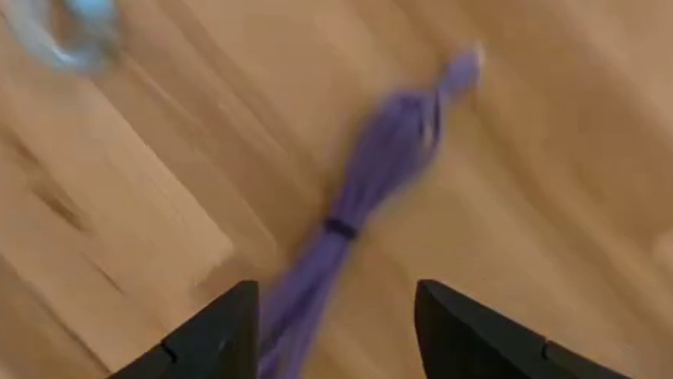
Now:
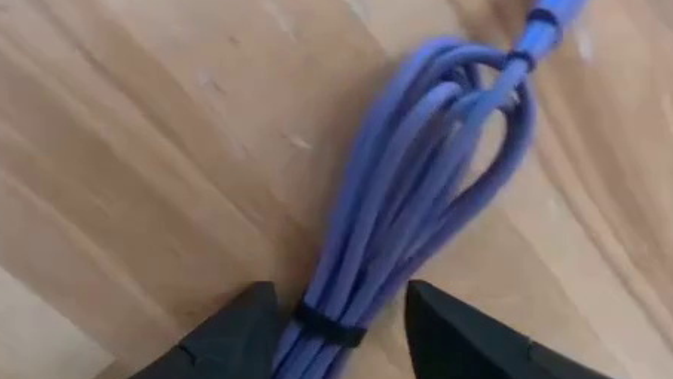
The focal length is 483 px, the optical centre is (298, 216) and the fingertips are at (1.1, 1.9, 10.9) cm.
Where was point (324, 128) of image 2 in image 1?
[341, 129]
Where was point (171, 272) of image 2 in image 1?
[267, 199]
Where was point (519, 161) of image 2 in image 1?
[440, 146]
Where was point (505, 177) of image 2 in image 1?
[435, 155]
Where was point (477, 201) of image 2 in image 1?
[420, 165]
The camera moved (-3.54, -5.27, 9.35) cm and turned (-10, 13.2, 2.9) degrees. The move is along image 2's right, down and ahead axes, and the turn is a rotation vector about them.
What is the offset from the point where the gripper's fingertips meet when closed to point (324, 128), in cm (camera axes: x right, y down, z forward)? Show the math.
Match in image 1: (341, 129)
Lens distortion: small
Without the rotation = (341, 129) rotated by (10, -13.2, -2.9) degrees = (221, 38)
Shift in x = 221 − 324 = -103 px
Pixels from centre = 221 − 298 = -77 px
Depth = (focal length × move right − pixels from centre × move ahead) ÷ shift = (483 × (-3.54) − (-77) × 9.35) ÷ (-103) = (-1709.82 − (-719.95)) ÷ (-103) = -989.87 ÷ (-103) = 9.6 cm
Right of the camera = (x − centre x) × depth ÷ focal length = (324 − 298) × 9.6 ÷ 483 = 0.5 cm
Down from the camera = (y − centre y) × depth ÷ focal length = (128 − 216) × 9.6 ÷ 483 = -1.7 cm
From the fingertips = (right, down, depth) − fingertips = (0.5, -1.7, 9.6) − (1.1, 1.9, 10.9) = (-0.6, -3.6, -1.3) cm
Is that point where the fingertips would close? no
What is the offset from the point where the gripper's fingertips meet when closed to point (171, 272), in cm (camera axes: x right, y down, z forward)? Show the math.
Match in image 1: (267, 199)
Lens distortion: small
Without the rotation = (267, 199) rotated by (10, -13.2, -2.9) degrees = (146, 115)
Shift in y = 115 − 272 = -157 px
Pixels from centre = 115 − 216 = -101 px
Depth = (focal length × move down − pixels from centre × move ahead) ÷ shift = (483 × (-5.27) − (-101) × 9.35) ÷ (-157) = (-2545.41 − (-944.35)) ÷ (-157) = -1601.06 ÷ (-157) = 10.2 cm
Right of the camera = (x − centre x) × depth ÷ focal length = (171 − 298) × 10.2 ÷ 483 = -2.7 cm
Down from the camera = (y − centre y) × depth ÷ focal length = (272 − 216) × 10.2 ÷ 483 = 1.2 cm
From the fingertips = (right, down, depth) − fingertips = (-2.7, 1.2, 10.2) − (1.1, 1.9, 10.9) = (-3.8, -0.7, -0.7) cm
Is that point where the fingertips would close? maybe
